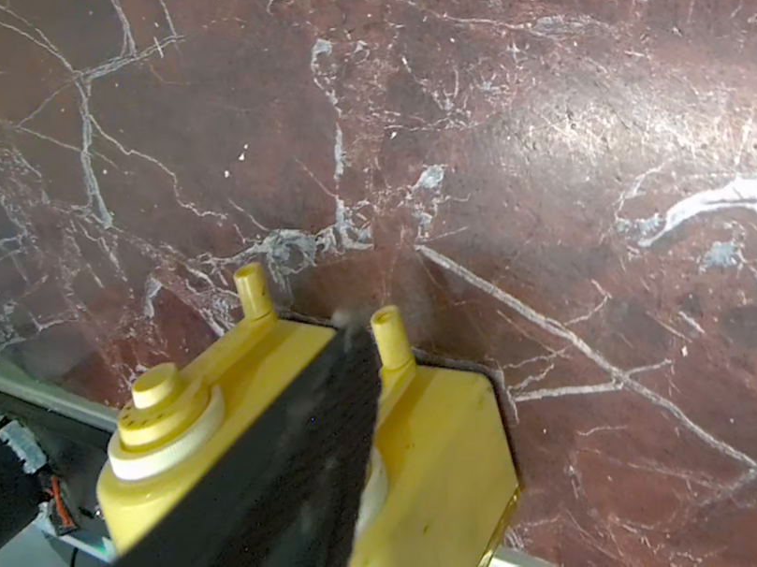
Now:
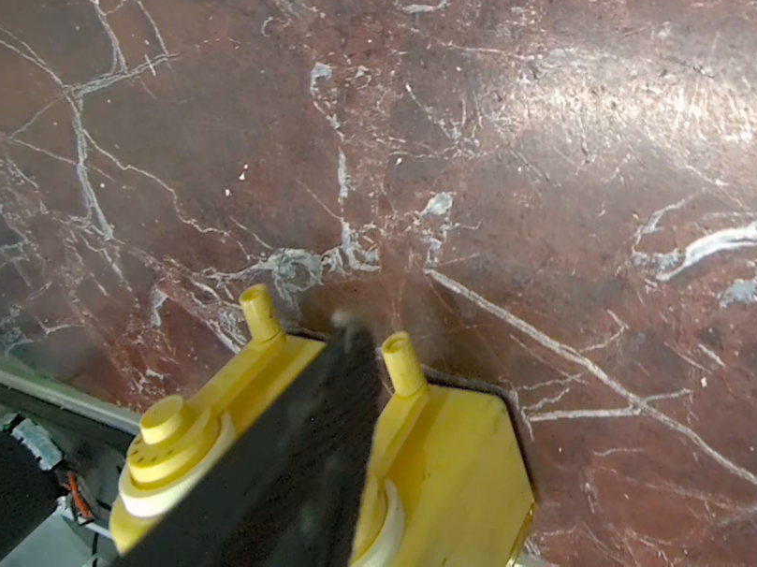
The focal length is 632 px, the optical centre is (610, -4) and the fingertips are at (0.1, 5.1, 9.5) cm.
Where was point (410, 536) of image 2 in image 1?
[391, 502]
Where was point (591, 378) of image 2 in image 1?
[576, 352]
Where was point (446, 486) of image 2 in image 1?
[430, 456]
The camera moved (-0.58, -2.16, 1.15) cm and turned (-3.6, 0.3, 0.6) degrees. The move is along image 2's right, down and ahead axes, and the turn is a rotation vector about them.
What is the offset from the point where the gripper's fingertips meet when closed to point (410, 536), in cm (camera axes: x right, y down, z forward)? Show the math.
In image 1: (391, 502)
Lens distortion: small
Without the rotation = (391, 502) rotated by (3.6, -0.3, -0.6) degrees = (402, 443)
Disparity in y = 443 - 536 = -93 px
Pixels from centre = 443 - (-4) = 447 px
Depth = (focal length * move down - pixels from centre * move ahead) / disparity = (632 * (-2.16) - 447 * 1.15) / (-93) = (-1365.12 - 514.05) / (-93) = -1879.17 / (-93) = 20.2 cm
Right of the camera ≈ -6.4 cm
Down from the camera ≈ 16.1 cm
Offset = (right, down, depth) - fingertips = (-6.4, 16.1, 20.2) - (0.1, 5.1, 9.5) = (-6.5, 11.0, 10.7) cm
Would the fingertips close on that exact spot? no
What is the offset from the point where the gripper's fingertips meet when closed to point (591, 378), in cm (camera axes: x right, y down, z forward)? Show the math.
In image 1: (576, 352)
Lens distortion: small
Without the rotation = (576, 352) rotated by (3.6, -0.3, -0.6) degrees = (577, 302)
Disparity in y = 302 - 378 = -76 px
Pixels from centre = 302 - (-4) = 306 px
Depth = (focal length * move down - pixels from centre * move ahead) / disparity = (632 * (-2.16) - 306 * 1.15) / (-76) = (-1365.12 - 351.9) / (-76) = -1717.02 / (-76) = 22.6 cm
Right of the camera ≈ -0.7 cm
Down from the camera ≈ 12.8 cm
Offset = (right, down, depth) - fingertips = (-0.7, 12.8, 22.6) - (0.1, 5.1, 9.5) = (-0.8, 7.7, 13.1) cm
Would the fingertips close on that exact spot? no
